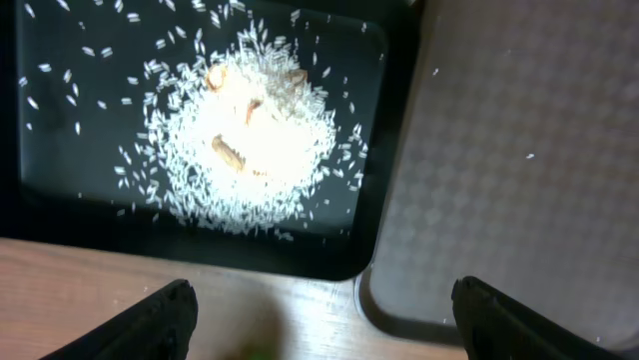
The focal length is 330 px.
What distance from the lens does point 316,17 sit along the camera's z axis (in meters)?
0.220

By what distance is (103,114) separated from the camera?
227 millimetres

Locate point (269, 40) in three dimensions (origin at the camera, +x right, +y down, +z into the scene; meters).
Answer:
(-0.036, -0.096, 0.222)

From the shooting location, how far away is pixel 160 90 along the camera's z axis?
22.5 cm

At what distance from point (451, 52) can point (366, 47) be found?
0.201 ft

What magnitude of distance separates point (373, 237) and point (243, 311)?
0.133 meters

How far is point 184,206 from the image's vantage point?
244 mm

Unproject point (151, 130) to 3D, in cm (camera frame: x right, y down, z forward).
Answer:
(-12.2, -3.6, 23.1)

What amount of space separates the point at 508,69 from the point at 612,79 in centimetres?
8.1

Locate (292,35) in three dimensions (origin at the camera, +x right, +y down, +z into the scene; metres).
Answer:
(-0.021, -0.100, 0.222)

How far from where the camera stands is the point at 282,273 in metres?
0.218

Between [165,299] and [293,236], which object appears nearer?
[165,299]

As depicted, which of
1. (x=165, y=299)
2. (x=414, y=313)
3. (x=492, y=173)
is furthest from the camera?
(x=414, y=313)

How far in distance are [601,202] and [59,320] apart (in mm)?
452

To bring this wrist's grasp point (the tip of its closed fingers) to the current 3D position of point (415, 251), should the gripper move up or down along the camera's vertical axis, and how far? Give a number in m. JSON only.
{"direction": "down", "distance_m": 0.023}

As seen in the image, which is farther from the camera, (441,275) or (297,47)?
(441,275)

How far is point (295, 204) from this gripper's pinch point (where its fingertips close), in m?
0.155

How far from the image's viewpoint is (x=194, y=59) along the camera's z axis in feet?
0.728

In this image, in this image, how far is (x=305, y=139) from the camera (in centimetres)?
23.5

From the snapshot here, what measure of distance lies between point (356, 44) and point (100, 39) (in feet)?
0.572

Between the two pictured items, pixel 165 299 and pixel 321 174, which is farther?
pixel 321 174

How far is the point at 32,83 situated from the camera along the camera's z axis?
8.70 inches

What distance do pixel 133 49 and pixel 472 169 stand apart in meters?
0.259

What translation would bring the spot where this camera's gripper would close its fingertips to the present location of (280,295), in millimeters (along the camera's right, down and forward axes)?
(-34, 61, 173)

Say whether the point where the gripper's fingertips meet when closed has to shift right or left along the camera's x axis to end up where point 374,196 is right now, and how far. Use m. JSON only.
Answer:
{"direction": "right", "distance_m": 0.039}

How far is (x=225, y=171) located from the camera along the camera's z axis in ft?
0.778

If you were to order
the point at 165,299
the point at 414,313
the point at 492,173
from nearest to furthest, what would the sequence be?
the point at 165,299, the point at 492,173, the point at 414,313
